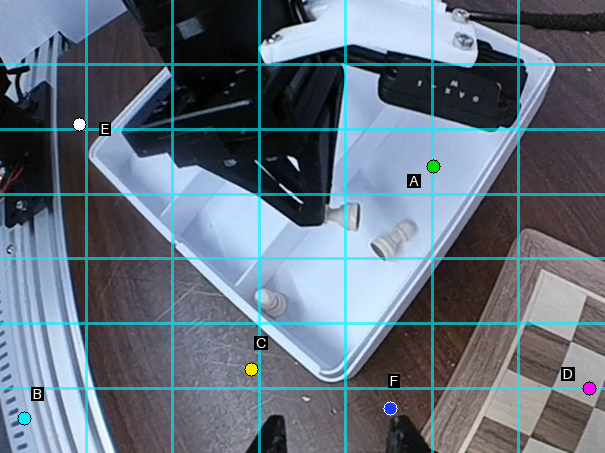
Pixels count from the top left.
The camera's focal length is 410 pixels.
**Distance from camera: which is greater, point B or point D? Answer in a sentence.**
Comparing how far point B and point D are from the camera, the farther is point B.

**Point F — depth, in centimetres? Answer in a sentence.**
The picture puts point F at a depth of 22.8 cm.

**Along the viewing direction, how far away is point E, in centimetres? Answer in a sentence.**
Along the camera's viewing axis, point E is 39.6 cm out.

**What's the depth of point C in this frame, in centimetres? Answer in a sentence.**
Along the camera's viewing axis, point C is 25.8 cm out.

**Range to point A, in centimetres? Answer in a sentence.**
The camera sees point A at a depth of 27.5 cm.

